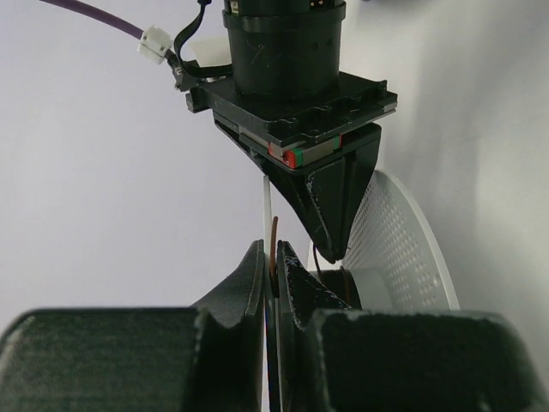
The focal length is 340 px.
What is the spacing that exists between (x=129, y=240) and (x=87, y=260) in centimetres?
4.8

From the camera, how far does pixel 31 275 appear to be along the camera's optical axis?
0.362 m

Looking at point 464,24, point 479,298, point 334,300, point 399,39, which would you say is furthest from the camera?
point 399,39

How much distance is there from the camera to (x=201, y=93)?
0.640 ft

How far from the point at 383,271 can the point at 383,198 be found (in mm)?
48

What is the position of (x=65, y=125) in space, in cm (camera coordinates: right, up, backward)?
(-24.5, 9.9, -38.7)

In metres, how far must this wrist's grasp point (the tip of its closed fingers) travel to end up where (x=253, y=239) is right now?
0.276

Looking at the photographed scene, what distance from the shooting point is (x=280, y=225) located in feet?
1.421

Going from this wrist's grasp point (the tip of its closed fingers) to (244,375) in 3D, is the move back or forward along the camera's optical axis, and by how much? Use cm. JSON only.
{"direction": "back", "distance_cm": 9.1}

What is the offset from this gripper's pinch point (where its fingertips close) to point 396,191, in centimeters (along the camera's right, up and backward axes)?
(6.6, 2.7, -3.0)

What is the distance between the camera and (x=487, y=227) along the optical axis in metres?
0.177

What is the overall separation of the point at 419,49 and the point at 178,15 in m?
0.319

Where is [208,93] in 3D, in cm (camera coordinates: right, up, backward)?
(-3.8, 6.6, -18.9)

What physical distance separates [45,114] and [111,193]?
0.118 metres

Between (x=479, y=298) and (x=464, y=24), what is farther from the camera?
(x=464, y=24)

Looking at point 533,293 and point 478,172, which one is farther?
point 478,172

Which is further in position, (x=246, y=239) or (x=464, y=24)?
(x=246, y=239)

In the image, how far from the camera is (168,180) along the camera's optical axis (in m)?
0.407

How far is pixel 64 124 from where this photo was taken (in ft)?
1.270

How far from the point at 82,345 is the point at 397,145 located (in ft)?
0.916

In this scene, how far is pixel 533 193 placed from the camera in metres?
0.156

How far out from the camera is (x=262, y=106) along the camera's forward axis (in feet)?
0.546

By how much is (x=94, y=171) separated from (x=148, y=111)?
96 mm

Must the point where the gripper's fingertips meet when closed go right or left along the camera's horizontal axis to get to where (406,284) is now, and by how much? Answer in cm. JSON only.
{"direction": "right", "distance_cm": 7.2}

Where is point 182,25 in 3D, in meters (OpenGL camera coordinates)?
(-0.123, 0.241, -0.433)

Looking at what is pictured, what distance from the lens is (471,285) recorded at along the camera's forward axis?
0.594ft

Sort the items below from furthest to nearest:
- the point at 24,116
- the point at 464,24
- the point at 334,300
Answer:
the point at 24,116 > the point at 464,24 > the point at 334,300
